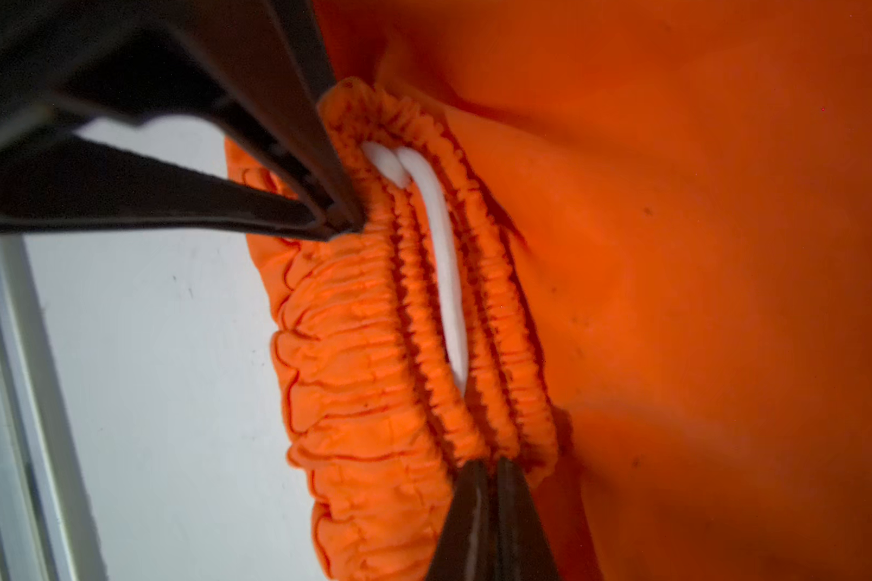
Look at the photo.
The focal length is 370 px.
Question: Measured horizontally, which side edge of the photo is a longer distance from the orange cloth seen at (724,125): left or right?
Answer: left

Question: Would the NumPy slice img[:, :img.shape[1] // 2] include the part of the orange cloth seen at (724,125)?
Answer: no

